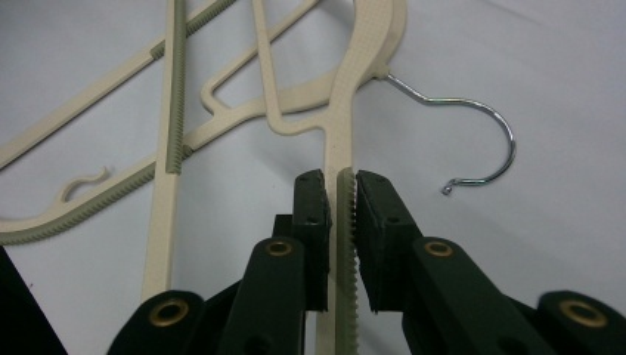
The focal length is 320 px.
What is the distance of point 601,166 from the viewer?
14.3 cm

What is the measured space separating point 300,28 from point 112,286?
0.171 metres

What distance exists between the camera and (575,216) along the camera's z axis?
0.444ft

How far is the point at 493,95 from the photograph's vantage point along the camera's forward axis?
0.164m

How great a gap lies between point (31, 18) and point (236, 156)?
0.199 metres

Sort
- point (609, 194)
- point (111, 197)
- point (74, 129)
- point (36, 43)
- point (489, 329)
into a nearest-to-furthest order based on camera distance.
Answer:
point (489, 329), point (609, 194), point (111, 197), point (74, 129), point (36, 43)

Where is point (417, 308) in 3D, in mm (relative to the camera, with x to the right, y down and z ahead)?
(22, 28, 68)

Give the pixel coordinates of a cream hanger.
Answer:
(341, 111)

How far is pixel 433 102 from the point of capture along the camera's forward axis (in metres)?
0.165

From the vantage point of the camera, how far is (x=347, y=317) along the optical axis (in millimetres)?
84

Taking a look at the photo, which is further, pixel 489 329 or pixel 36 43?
pixel 36 43

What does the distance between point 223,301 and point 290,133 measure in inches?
4.29

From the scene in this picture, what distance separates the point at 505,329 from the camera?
4.7cm

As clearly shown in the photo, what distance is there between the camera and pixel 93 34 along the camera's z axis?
0.213 metres

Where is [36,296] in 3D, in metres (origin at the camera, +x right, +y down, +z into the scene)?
(-0.126, 0.054, 0.145)

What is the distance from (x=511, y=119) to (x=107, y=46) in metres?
0.244

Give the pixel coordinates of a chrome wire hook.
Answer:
[511,142]

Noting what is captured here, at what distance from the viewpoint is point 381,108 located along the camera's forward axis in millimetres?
167

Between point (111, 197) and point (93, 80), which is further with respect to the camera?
point (93, 80)
